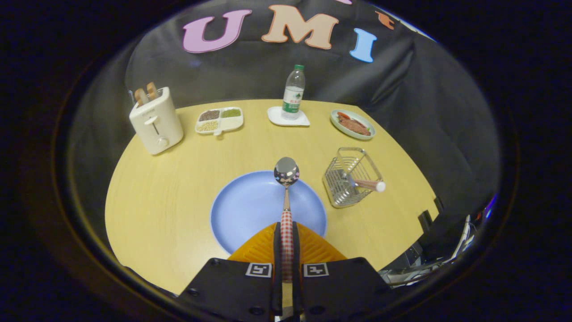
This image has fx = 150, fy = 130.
Camera-wise, pixel (352, 236) or pixel (301, 151), which is closer? Format: JSON
Answer:
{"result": "pixel (352, 236)"}
What's the depth of pixel (212, 168) in this frame? (Unit: centimetres) No need to be exact. Format: JSON
Answer:
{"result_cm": 31}
Compare the depth of pixel (252, 134) and pixel (377, 238); which is closer to the camera? Format: JSON
Answer:
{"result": "pixel (377, 238)"}
